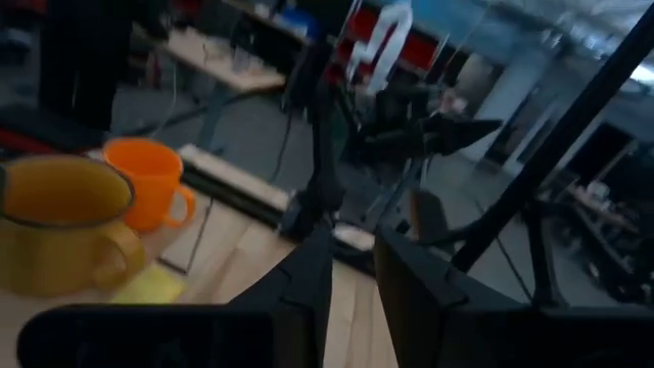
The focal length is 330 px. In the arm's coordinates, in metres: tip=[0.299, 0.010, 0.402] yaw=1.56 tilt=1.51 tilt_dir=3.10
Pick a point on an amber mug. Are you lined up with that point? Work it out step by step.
Amber mug: pixel (72, 249)
Spot straight below the gripper: below the image
Gap right in the image: about -0.165 m
Gap up in the image: about 0.143 m
Image right, in the arm's axes = (cos(yaw), sin(yaw)) = (cos(1.56), sin(1.56)) = (0.011, 1.000)
Image up, in the arm's axes = (-sin(yaw), cos(yaw)) = (-1.000, 0.011)
Move = gap right * image right + gap up * image up = -0.165 * (0.011, 1.000) + 0.143 * (-1.000, 0.011) = (-0.145, -0.163) m
New position = tip + move = (0.299, 0.010) + (-0.145, -0.163) = (0.154, -0.153) m
Length of the move = sqrt((-0.145)^2 + (-0.163)^2) = 0.218 m
Lined up (within 0.02 m)? 0.218 >= 0.02, so no
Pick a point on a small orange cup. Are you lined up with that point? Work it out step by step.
Small orange cup: pixel (148, 163)
Spot straight below the gripper: below the image
Gap right in the image: about -0.190 m
Gap up in the image: about 0.324 m
Image right, in the arm's axes = (cos(yaw), sin(yaw)) = (cos(1.56), sin(1.56)) = (0.011, 1.000)
Image up, in the arm's axes = (-sin(yaw), cos(yaw)) = (-1.000, 0.011)
Move = gap right * image right + gap up * image up = -0.190 * (0.011, 1.000) + 0.324 * (-1.000, 0.011) = (-0.326, -0.186) m
New position = tip + move = (0.299, 0.010) + (-0.326, -0.186) = (-0.027, -0.176) m
Length of the move = sqrt((-0.326)^2 + (-0.186)^2) = 0.375 m
Lined up (within 0.02 m)? 0.375 >= 0.02, so no
